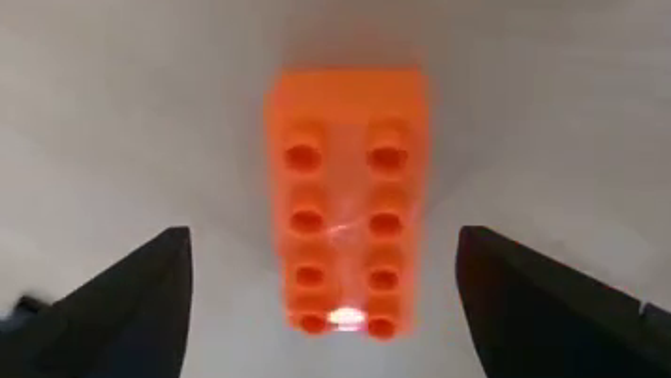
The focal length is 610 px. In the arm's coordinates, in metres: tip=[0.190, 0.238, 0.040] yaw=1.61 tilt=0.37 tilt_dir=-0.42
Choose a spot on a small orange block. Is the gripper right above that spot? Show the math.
Small orange block: at (346, 211)
Where the gripper would land: (337, 157)
Gap right in the picture ≈ 0.003 m
Gap up in the picture ≈ -0.014 m
Picture right, in the arm's axes = (cos(yaw), sin(yaw)) = (cos(1.61), sin(1.61)) = (-0.039, 0.999)
Picture up, in the arm's axes = (-sin(yaw), cos(yaw)) = (-0.999, -0.039)
Move = gap right × picture right + gap up × picture up = 0.003 × (-0.039, 0.999) + (-0.014) × (-0.999, -0.039) = (0.014, 0.004) m
New position = tip + move = (0.190, 0.238) + (0.014, 0.004) = (0.204, 0.242) m
Length of the move = √(0.014² + 0.004²) = 0.015 m
Lined up (within 0.02 m)? 0.015 < 0.02, so yes
